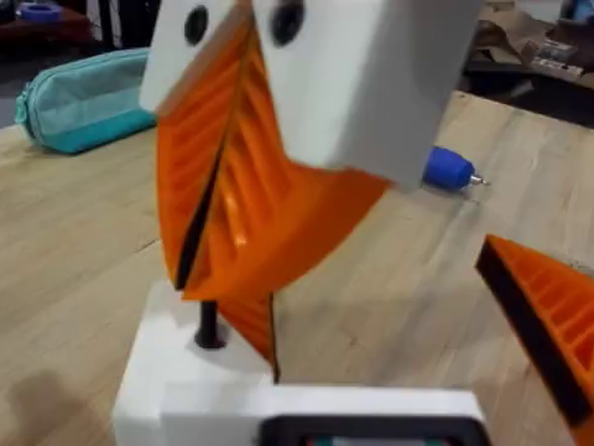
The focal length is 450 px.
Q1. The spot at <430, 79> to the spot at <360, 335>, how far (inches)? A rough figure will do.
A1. approximately 11 inches

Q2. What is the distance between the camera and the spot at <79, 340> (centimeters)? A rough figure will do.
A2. approximately 33 centimeters

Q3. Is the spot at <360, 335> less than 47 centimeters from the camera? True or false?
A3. true

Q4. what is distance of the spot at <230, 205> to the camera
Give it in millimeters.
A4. approximately 133 millimeters

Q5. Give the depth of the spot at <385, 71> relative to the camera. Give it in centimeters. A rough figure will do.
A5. approximately 10 centimeters

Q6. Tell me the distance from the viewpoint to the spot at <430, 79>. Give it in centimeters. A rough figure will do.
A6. approximately 11 centimeters

